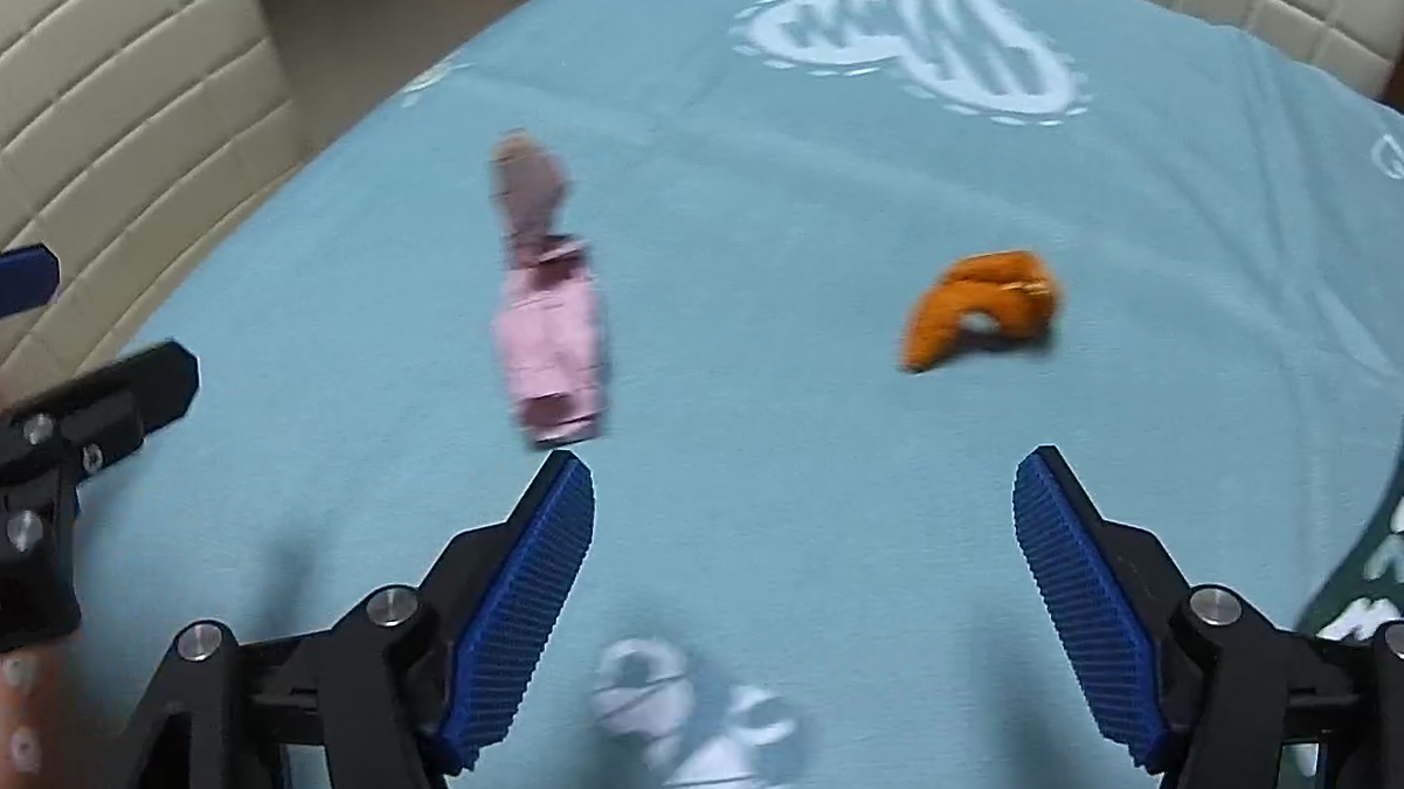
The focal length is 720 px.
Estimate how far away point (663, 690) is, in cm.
14.1
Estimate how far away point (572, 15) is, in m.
0.338
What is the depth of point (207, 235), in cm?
47.4
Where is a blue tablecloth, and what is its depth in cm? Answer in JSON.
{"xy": [1212, 192], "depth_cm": 26.9}
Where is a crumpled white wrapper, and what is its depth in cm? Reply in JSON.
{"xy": [687, 725], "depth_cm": 13.6}
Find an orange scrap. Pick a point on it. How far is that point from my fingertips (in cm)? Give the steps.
Where the fingertips would meet: pixel (809, 487), depth ~ 12.9 cm
Orange scrap: pixel (974, 303), depth ~ 19.9 cm
Forward = object depth - fingertip depth = 19.9 - 12.9 = 7.0 cm
Right of the fingertips ~ 4.7 cm
Down from the fingertips ~ -3.2 cm
Straight-line distance = sqrt(forward**2 + right**2 + down**2) = sqrt(7.0**2 + 4.7**2 + (-3.2)**2) = 9.0 cm
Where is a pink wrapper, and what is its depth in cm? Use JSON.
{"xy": [546, 319], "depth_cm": 18.6}
